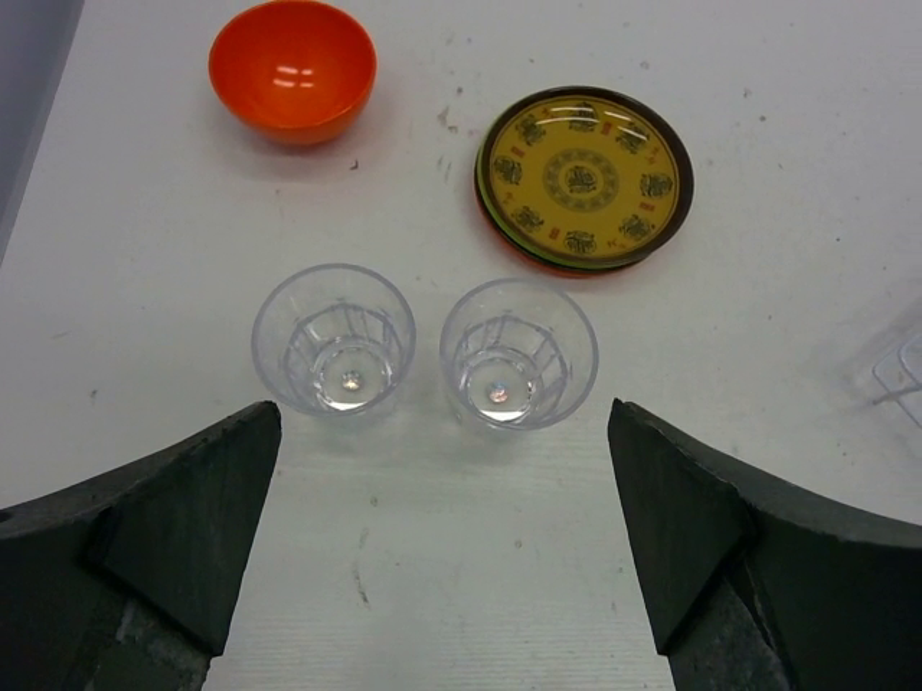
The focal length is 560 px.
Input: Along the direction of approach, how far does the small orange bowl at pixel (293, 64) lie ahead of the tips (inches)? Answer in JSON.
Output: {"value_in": 13.8}
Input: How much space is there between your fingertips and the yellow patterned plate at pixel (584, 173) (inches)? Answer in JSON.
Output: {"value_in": 12.5}
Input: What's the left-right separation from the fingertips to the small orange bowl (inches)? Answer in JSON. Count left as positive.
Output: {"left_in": 4.7}
